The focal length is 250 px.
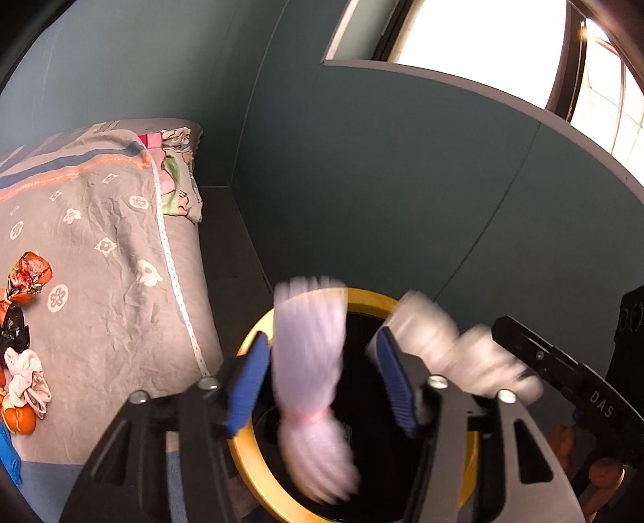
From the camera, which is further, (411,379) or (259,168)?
(259,168)

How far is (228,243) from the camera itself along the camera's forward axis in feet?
3.724

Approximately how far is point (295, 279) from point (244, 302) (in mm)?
250

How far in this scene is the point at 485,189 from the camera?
0.954 ft

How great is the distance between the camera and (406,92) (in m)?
0.369

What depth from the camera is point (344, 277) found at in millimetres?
599

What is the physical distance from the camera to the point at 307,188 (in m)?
0.710

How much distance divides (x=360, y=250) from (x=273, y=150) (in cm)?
65.5

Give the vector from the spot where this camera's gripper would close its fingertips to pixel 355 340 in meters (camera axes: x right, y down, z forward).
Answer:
(0.041, 0.049, 0.169)

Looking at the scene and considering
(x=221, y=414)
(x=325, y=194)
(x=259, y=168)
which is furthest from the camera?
(x=259, y=168)

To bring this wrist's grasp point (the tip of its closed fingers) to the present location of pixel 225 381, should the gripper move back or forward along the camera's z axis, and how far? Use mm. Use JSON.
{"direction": "back", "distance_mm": 52}

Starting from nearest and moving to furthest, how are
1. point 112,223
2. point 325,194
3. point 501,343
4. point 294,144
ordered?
1. point 501,343
2. point 112,223
3. point 325,194
4. point 294,144

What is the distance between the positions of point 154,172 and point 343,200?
0.452 meters

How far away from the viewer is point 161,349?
0.207m

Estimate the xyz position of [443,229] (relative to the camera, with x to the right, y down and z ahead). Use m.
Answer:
(0.197, -0.072, 0.364)

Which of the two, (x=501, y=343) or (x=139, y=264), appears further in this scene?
(x=139, y=264)

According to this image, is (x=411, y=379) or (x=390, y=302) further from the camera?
(x=390, y=302)

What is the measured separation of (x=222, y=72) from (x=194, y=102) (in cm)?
24.1

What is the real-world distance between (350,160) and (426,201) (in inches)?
9.25

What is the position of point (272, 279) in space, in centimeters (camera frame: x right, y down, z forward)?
(-19.9, 2.3, 98.4)

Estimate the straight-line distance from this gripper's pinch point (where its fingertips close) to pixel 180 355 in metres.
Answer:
0.177

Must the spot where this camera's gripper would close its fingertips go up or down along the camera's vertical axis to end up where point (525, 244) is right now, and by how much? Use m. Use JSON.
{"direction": "up", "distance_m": 0.074}

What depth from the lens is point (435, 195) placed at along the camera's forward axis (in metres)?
0.368

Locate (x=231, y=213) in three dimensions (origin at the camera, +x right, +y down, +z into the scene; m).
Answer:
(-0.523, -0.348, 1.327)

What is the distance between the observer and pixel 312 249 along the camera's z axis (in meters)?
0.713

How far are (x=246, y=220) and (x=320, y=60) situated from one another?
88.1cm

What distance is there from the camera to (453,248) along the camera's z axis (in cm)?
35.4
